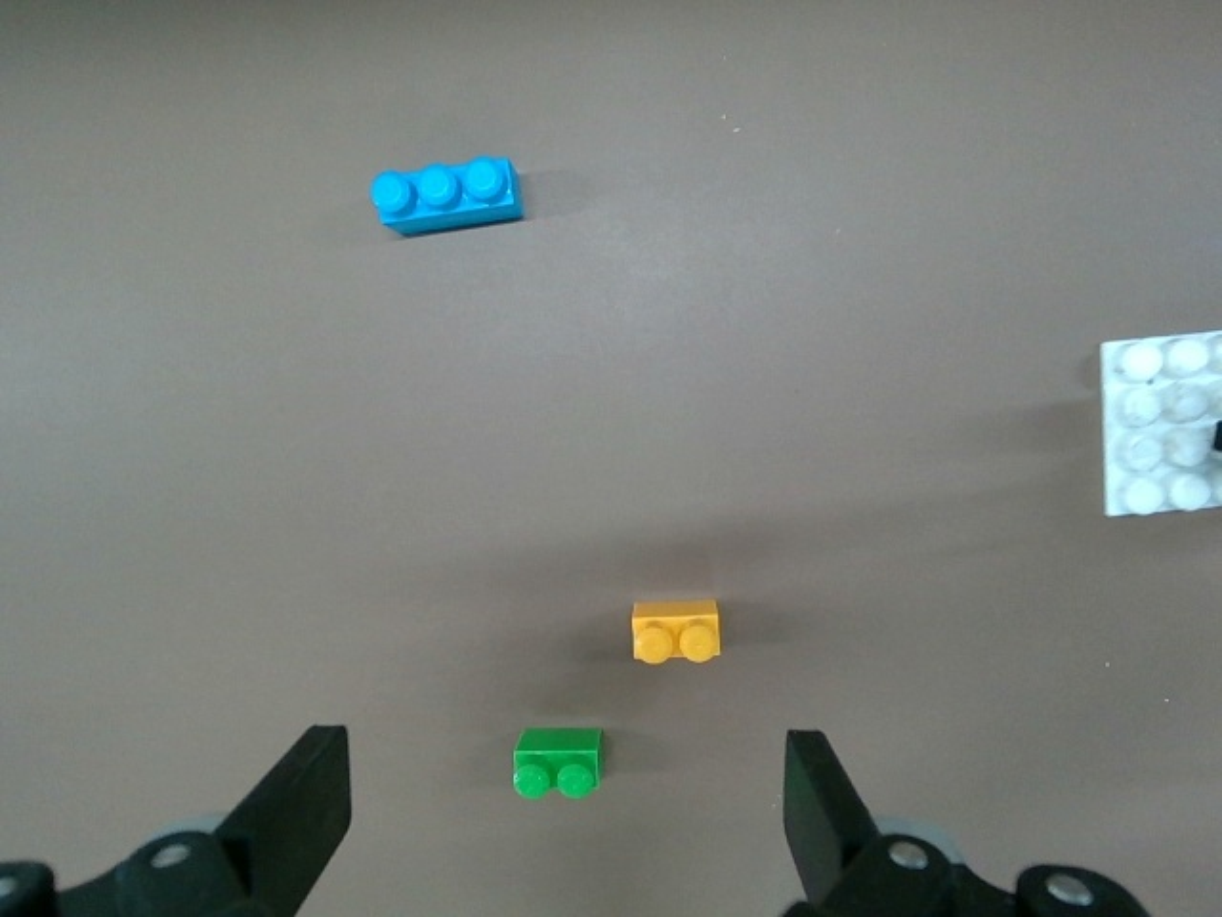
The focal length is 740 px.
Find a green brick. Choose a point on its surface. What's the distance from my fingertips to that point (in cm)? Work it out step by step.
Where the fingertips would meet: at (570, 746), depth ≈ 16.4 cm
Green brick: at (554, 759), depth ≈ 54.2 cm
Forward = object depth - fingertip depth = 54.2 - 16.4 = 37.8 cm
Right of the fingertips ≈ -3.5 cm
Down from the fingertips ≈ 15.2 cm
Distance = sqrt(forward^2 + right^2 + down^2) = sqrt(37.8^2 + (-3.5)^2 + 15.2^2) = 40.9 cm
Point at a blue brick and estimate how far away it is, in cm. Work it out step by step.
Position in the image: (478, 191)
Edges: (374, 207), (518, 185)
Apparent size = sqrt((518 - 374)^2 + (207 - 185)^2) = 146 px
Physical size ≈ 9.6 cm
Distance from the camera = focal length * physical size / apparent size = 740 * 9.6 / 146 = 48.7 cm
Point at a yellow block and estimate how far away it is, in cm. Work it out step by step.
Position in the image: (669, 629)
Edges: (632, 633), (718, 630)
Apparent size = sqrt((718 - 632)^2 + (633 - 630)^2) = 86 px
Physical size ≈ 6.1 cm
Distance from the camera = focal length * physical size / apparent size = 740 * 6.1 / 86 = 52.5 cm
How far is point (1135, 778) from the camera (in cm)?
57.2
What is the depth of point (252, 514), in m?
0.573
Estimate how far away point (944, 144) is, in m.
0.513
